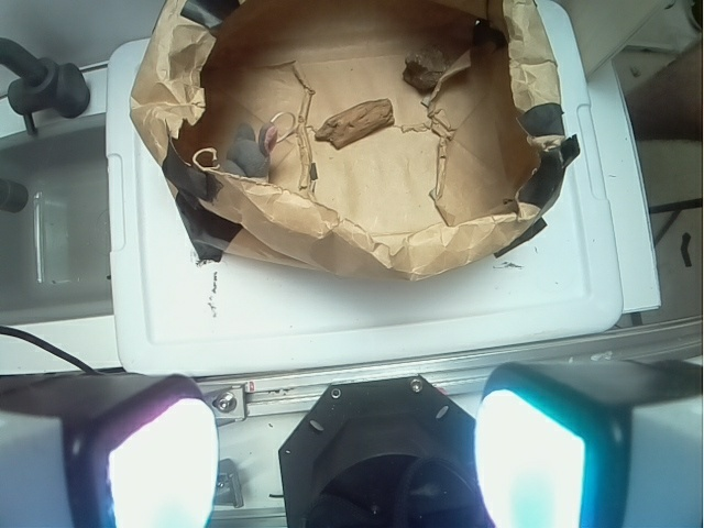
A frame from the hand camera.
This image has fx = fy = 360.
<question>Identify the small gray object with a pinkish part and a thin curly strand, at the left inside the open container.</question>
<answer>It looks like a small gray toy mouse.</answer>
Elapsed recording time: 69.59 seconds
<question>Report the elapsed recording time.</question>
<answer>69.59 seconds</answer>
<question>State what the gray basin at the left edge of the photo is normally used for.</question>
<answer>Washing things</answer>
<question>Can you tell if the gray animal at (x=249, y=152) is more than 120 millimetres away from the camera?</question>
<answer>Yes</answer>
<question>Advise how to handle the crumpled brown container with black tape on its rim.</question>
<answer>Lift it gently with support from below, since its thin paper sides could tear.</answer>
